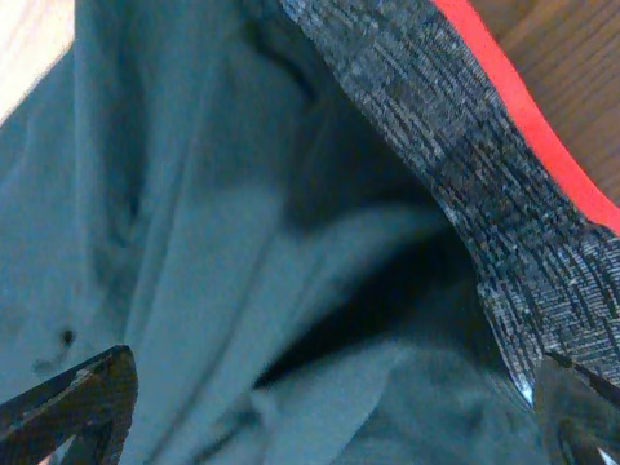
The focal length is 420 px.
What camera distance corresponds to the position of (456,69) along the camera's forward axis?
13.2cm

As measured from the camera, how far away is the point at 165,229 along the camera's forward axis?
21.7cm

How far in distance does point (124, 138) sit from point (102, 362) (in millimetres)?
166

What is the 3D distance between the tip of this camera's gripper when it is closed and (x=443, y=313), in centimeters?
7.2

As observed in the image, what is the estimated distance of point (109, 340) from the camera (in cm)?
24.7

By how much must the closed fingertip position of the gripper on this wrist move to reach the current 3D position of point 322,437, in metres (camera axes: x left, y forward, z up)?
(0.000, 0.084, -0.053)

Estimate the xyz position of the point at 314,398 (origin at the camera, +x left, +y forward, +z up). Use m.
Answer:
(-0.002, 0.180, -0.071)

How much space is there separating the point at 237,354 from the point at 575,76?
17.7 centimetres

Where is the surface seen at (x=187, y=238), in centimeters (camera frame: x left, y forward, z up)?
(5.9, 20.8, -0.3)

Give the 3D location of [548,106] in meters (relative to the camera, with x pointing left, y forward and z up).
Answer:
(-0.081, 0.137, 0.043)

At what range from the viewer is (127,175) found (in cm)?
22.7

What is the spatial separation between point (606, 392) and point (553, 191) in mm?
67

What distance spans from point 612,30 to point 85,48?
0.767 feet

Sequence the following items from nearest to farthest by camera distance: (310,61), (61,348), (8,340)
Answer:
(310,61) < (61,348) < (8,340)

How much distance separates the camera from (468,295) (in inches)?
5.85

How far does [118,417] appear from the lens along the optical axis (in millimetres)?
91

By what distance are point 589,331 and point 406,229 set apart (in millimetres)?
67

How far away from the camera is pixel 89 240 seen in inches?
9.40

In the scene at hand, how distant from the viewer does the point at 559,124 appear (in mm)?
136

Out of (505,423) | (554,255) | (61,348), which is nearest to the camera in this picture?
(554,255)

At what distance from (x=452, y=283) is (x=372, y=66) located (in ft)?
0.278

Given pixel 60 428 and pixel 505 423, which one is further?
pixel 505 423

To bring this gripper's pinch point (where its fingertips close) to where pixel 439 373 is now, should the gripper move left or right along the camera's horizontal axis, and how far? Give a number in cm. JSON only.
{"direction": "right", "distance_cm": 4.3}

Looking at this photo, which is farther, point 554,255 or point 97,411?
point 554,255

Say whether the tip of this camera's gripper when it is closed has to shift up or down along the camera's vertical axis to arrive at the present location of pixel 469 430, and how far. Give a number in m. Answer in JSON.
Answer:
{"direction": "down", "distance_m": 0.039}

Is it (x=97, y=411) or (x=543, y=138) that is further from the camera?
(x=543, y=138)

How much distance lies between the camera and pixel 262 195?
0.184 m
